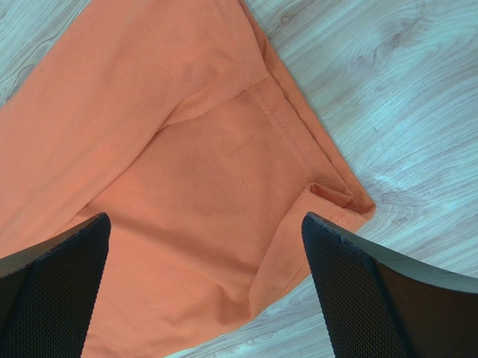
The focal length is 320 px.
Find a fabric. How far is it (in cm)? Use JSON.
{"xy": [156, 130], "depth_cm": 26.7}
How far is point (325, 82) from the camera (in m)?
0.218
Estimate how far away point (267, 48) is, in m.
0.225
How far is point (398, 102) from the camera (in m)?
0.207
